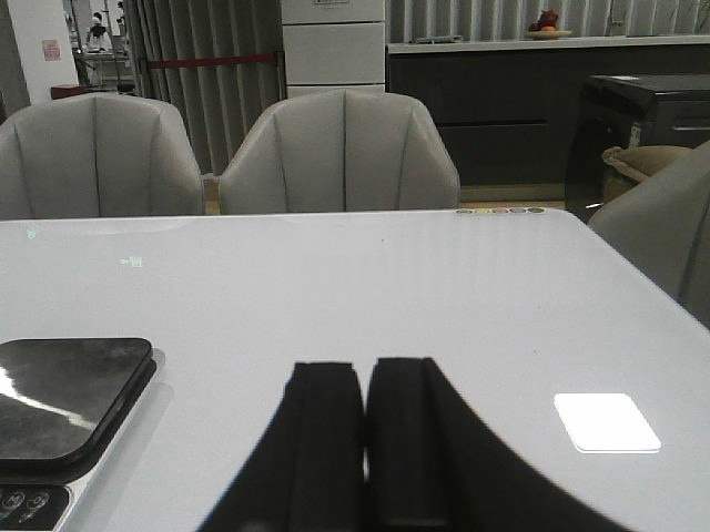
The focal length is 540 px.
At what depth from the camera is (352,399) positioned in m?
0.11

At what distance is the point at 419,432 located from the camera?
0.322 ft

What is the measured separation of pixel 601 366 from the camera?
1.516ft

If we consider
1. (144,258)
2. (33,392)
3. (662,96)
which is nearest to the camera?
(33,392)

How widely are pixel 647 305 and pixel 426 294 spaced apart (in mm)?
221

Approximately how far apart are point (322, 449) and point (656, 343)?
490 millimetres

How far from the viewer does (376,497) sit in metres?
0.09

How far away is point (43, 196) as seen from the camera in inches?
44.59

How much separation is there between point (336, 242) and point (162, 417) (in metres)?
0.39

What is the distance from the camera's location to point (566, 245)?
2.335 feet

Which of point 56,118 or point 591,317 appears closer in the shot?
point 591,317

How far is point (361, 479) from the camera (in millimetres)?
87

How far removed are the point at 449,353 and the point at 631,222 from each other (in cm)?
40.2

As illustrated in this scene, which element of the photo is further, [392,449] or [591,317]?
[591,317]

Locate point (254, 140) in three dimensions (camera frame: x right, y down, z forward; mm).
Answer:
(-197, -229, 1108)

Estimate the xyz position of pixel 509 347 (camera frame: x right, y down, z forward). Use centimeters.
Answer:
(14.2, 8.5, 49.3)

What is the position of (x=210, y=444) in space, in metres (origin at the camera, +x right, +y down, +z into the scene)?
(-0.100, 0.135, 0.387)

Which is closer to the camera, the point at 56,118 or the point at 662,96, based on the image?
the point at 56,118

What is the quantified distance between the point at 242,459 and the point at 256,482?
316 millimetres

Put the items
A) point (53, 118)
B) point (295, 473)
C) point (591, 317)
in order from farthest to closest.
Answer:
point (53, 118) > point (591, 317) > point (295, 473)

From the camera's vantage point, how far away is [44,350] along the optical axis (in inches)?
17.41

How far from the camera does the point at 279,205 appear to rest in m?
1.13

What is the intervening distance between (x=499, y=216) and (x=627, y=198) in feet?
0.56
